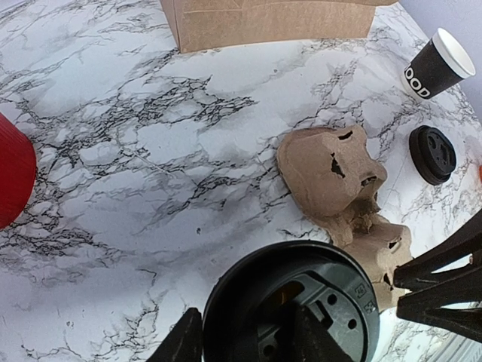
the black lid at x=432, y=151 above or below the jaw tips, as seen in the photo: Above
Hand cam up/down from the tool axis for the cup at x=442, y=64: Up
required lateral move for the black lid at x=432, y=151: Right
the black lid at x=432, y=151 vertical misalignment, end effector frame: 14 millimetres up
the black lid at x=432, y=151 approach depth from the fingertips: 211 millimetres
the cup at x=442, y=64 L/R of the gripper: Right
